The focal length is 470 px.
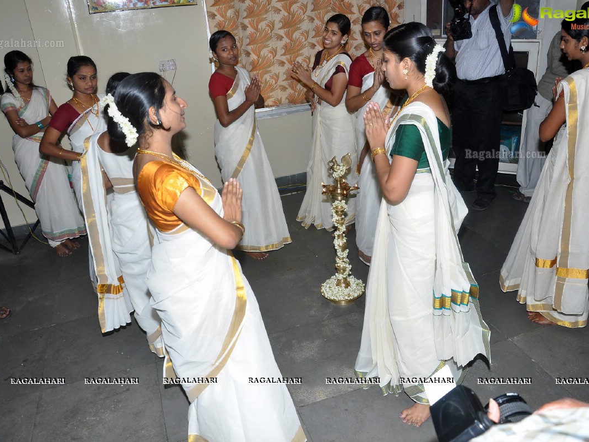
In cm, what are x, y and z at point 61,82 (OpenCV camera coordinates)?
(-205, -122, 426)

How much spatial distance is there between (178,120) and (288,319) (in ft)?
5.18

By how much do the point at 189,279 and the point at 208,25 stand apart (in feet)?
11.1

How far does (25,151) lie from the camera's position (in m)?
4.09

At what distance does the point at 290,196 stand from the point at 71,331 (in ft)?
8.51

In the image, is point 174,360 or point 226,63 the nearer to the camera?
point 174,360

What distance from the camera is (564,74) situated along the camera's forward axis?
156 inches

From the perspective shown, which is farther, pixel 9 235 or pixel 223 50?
pixel 9 235

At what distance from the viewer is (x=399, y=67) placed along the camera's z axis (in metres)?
1.92

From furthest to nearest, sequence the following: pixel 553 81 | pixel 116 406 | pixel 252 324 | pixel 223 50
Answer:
1. pixel 553 81
2. pixel 223 50
3. pixel 116 406
4. pixel 252 324

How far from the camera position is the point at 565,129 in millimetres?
2517

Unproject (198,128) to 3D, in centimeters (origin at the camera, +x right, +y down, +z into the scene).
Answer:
(-96, -92, 476)

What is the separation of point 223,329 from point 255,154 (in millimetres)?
2040

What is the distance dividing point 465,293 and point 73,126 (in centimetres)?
270

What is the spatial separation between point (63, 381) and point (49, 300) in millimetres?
1006

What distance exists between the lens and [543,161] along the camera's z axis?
4.28m

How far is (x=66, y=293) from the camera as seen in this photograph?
349cm

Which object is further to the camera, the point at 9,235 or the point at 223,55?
the point at 9,235

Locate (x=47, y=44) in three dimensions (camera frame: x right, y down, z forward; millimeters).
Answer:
(-2097, -1500, 4109)

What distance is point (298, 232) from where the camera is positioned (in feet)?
13.5

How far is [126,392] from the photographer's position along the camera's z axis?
8.13ft

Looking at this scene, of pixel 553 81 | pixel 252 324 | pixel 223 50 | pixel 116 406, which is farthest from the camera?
pixel 553 81

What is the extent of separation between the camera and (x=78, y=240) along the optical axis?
435 cm
